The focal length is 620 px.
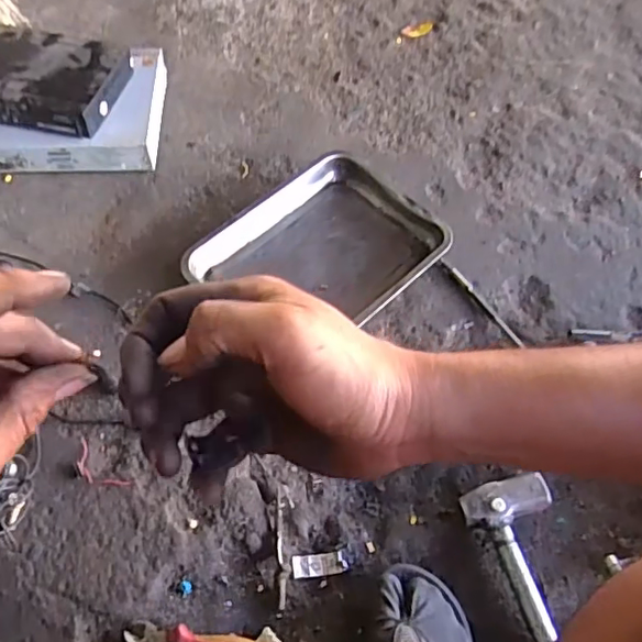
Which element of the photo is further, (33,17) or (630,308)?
(33,17)

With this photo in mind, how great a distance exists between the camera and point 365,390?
26.1cm

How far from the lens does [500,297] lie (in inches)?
36.95

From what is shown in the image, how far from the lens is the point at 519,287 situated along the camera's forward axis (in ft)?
3.105

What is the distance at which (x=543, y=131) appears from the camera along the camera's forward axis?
1113 mm

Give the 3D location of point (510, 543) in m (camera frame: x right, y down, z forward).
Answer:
(0.221, 0.260, 0.727)

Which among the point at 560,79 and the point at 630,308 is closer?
the point at 630,308

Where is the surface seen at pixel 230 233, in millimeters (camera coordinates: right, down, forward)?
(-138, -133, 951)

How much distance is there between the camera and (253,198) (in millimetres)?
1017

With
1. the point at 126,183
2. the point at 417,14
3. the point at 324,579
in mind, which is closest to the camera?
the point at 324,579

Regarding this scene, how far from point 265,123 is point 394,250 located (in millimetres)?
352

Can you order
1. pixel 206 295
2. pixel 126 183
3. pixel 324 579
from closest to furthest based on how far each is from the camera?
pixel 206 295 → pixel 324 579 → pixel 126 183

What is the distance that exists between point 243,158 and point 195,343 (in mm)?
861

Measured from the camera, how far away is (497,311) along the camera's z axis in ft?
3.028

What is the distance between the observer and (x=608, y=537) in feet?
2.444

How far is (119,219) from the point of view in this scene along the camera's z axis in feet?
3.257

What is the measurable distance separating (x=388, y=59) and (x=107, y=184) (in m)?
0.585

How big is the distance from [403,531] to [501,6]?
107.4 centimetres

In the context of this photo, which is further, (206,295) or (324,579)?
(324,579)

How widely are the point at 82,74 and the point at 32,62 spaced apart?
0.298ft

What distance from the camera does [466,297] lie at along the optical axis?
36.75 inches

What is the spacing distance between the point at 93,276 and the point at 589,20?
1077mm

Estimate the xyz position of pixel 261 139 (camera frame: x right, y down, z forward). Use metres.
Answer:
(-0.105, -0.320, 1.095)
